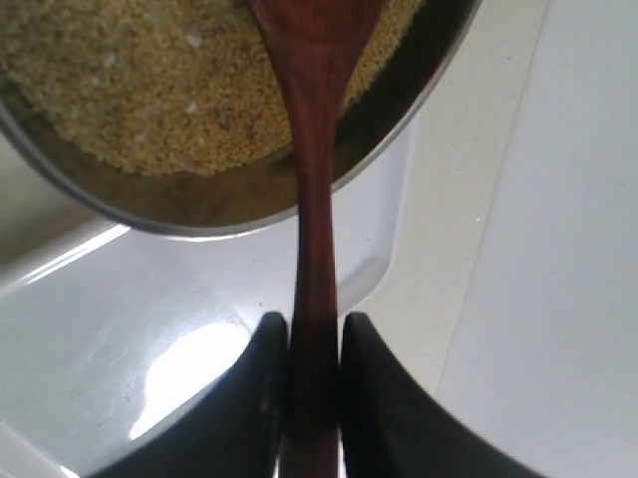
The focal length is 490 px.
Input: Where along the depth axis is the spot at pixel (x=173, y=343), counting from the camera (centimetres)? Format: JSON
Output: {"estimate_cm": 25.8}
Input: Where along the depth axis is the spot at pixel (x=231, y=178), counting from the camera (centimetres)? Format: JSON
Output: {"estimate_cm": 14.7}
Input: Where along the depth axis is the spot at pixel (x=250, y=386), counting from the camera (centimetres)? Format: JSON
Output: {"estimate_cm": 8.3}
